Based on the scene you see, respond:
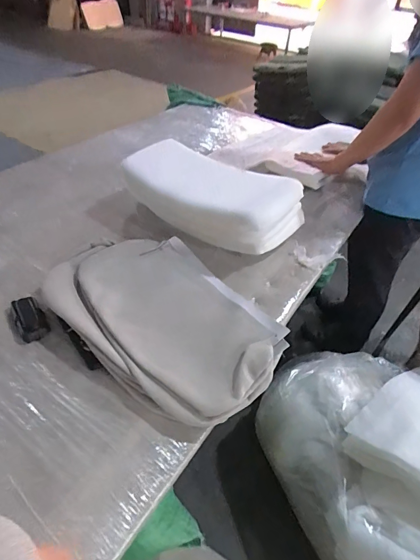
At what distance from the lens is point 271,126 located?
1565 millimetres

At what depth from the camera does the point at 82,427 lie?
57.6cm

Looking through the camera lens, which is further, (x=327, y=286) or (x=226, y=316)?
(x=327, y=286)

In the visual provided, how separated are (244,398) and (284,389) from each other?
58.0 centimetres

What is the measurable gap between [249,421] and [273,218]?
0.897m

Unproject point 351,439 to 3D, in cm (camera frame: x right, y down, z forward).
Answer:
(37.9, 42.6, 96.2)

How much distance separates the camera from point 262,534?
1125mm

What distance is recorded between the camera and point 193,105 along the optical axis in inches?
68.46

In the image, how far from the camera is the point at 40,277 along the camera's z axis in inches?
30.77

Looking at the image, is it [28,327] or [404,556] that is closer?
[28,327]

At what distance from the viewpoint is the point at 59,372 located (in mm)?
643

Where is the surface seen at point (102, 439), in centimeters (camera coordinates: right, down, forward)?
(-16.9, 25.0, 56.2)

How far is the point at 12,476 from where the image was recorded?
51.3 cm

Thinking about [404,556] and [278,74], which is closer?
[404,556]

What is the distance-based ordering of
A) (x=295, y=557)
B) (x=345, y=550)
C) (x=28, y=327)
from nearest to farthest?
(x=28, y=327) → (x=345, y=550) → (x=295, y=557)

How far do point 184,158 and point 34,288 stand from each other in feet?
1.682

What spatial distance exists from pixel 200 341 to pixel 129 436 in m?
0.202

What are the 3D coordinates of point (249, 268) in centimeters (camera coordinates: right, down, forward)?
(9.5, -2.6, 86.7)

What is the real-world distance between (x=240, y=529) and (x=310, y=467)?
1.138ft

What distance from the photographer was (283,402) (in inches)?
42.57

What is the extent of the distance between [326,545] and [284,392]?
0.415m

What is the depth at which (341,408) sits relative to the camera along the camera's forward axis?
1019 mm

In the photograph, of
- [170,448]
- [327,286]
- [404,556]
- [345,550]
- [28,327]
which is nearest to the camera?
[170,448]
